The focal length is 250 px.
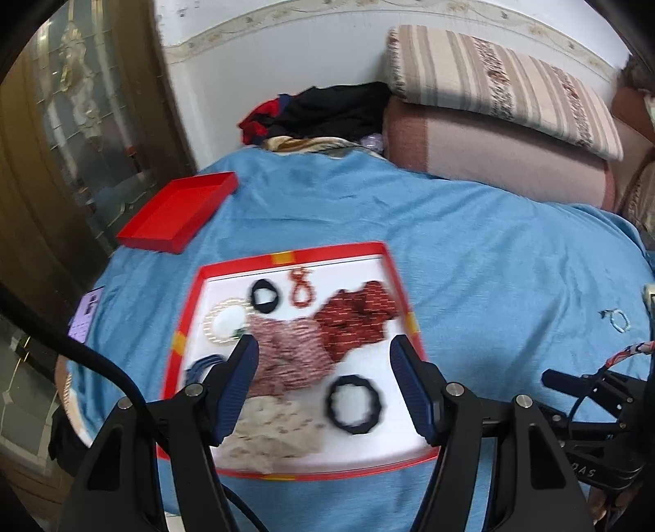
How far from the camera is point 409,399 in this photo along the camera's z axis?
8.3cm

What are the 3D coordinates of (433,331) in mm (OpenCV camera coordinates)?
(124, 66, 264)

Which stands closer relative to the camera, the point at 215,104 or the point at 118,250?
the point at 118,250

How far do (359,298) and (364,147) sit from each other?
48.3 centimetres

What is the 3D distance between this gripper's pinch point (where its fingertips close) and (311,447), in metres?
0.107

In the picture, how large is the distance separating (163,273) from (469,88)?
0.734 metres

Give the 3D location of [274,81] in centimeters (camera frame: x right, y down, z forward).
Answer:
(-18.8, -71.3, 71.5)

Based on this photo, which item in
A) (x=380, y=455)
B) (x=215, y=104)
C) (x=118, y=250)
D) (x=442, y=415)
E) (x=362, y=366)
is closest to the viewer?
(x=442, y=415)

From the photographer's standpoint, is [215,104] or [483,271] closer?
[483,271]

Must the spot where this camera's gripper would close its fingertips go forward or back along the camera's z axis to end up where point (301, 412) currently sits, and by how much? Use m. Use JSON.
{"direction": "forward", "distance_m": 0.064}

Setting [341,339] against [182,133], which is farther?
[182,133]

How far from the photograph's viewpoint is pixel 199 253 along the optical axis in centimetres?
36.9

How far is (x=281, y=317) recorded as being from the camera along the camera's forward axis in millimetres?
288

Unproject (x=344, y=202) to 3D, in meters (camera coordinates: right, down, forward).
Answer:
(0.035, -0.134, 0.456)

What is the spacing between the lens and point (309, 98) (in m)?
0.627

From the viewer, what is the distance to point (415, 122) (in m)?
0.514

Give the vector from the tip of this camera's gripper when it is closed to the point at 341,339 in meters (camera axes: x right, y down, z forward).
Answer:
(0.015, 0.026, 0.097)

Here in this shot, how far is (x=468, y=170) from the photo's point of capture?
0.521m

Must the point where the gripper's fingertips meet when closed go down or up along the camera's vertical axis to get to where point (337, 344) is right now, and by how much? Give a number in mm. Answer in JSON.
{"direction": "down", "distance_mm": 30}

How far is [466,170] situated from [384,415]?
23.22 inches

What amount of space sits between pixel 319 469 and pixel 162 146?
3.778 ft

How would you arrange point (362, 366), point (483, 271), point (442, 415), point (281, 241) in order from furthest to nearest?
point (281, 241) → point (483, 271) → point (362, 366) → point (442, 415)

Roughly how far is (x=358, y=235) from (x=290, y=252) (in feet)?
0.391

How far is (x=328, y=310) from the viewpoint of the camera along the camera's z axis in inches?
10.04

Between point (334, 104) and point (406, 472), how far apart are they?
2.647ft

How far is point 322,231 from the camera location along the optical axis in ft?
1.326

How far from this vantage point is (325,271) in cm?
33.2
